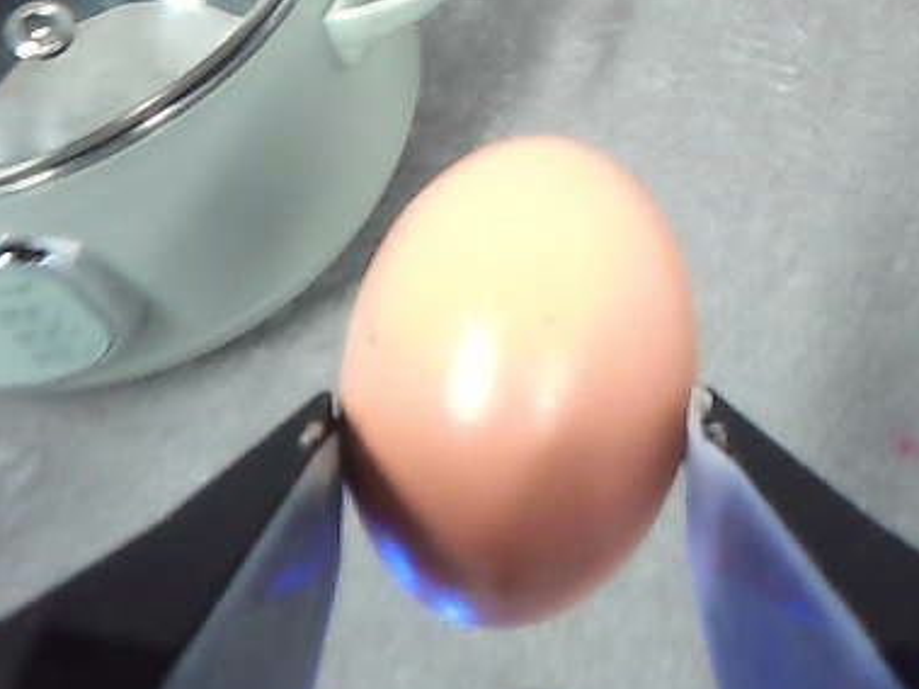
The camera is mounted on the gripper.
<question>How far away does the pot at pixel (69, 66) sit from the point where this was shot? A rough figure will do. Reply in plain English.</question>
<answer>The pot at pixel (69, 66) sits about 44 cm away.</answer>
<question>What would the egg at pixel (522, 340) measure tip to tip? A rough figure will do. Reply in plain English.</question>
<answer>close to 6 cm</answer>
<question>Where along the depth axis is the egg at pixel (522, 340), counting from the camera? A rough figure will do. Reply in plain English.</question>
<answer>Close to 11 cm.</answer>
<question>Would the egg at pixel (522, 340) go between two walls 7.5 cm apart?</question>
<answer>yep</answer>
